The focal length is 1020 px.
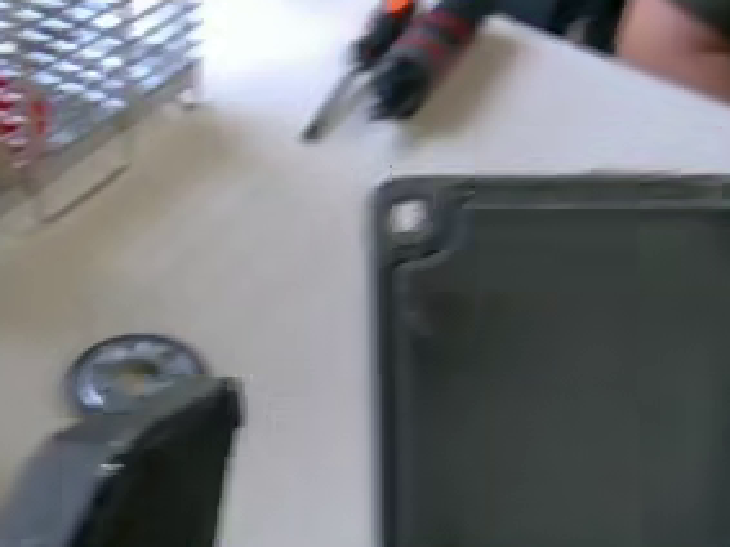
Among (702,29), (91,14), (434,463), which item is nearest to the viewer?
(434,463)

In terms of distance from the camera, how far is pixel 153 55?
46.3 centimetres

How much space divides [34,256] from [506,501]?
1.037ft

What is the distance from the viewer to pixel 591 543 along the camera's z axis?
0.124 metres

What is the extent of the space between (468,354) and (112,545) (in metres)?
0.059

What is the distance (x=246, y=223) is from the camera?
435 mm

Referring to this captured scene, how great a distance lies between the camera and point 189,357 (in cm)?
36.4

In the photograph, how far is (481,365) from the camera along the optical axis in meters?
0.121

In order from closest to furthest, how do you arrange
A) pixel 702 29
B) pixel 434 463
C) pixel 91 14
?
pixel 434 463
pixel 91 14
pixel 702 29

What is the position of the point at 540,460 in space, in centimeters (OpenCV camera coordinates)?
(2.2, 2.3, 12.3)

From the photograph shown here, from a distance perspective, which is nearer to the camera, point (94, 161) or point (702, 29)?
point (94, 161)

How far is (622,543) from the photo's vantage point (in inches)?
4.91

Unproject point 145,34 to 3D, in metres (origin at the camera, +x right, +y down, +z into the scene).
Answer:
(-0.092, -0.101, 0.451)

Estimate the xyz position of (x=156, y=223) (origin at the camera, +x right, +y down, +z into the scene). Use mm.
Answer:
(-84, -20, 428)

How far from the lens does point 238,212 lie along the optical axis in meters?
0.439

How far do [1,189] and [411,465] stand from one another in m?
0.336

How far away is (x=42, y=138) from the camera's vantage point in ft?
1.403

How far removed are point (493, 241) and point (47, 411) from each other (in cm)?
25.2

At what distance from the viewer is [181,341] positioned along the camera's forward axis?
37.0 cm

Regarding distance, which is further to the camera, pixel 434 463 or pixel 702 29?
pixel 702 29

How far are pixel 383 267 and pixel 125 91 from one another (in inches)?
14.28

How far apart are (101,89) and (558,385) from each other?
360 mm
